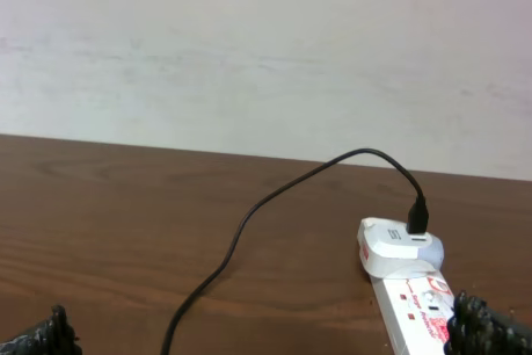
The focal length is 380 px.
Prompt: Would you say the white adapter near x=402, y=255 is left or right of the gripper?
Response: right

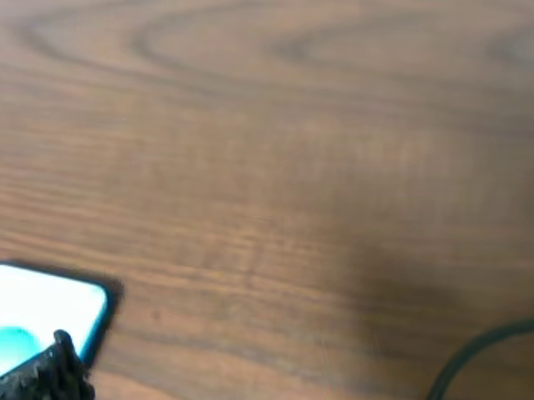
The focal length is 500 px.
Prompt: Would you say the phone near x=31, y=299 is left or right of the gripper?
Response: left

